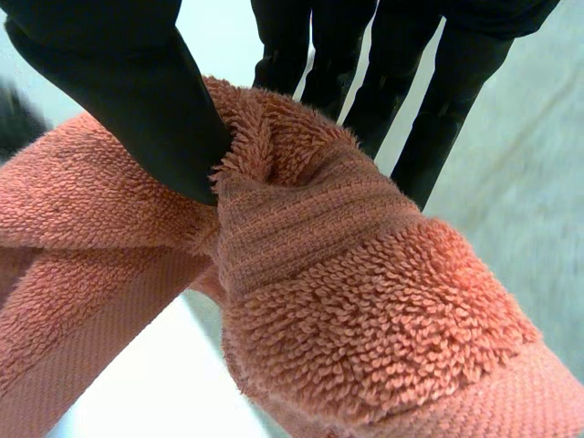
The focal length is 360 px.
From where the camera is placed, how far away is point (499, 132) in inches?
26.53

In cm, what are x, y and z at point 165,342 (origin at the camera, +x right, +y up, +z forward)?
(-24.3, -25.0, 70.5)

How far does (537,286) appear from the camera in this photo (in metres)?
0.562

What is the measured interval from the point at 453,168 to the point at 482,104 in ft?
0.479

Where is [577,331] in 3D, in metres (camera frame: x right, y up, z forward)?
(0.422, -0.169, 0.521)

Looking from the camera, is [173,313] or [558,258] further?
[173,313]

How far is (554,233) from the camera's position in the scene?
57.6cm

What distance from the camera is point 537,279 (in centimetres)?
56.6

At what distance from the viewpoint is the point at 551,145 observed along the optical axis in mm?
622

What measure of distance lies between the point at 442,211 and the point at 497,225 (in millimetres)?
96

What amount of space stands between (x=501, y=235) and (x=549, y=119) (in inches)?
9.18

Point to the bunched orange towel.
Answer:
[347, 302]

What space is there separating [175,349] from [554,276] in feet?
2.234

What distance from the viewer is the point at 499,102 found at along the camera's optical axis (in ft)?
2.272

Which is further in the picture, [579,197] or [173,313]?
[173,313]

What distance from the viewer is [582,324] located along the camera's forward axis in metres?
0.521

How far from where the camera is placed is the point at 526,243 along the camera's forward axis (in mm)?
590
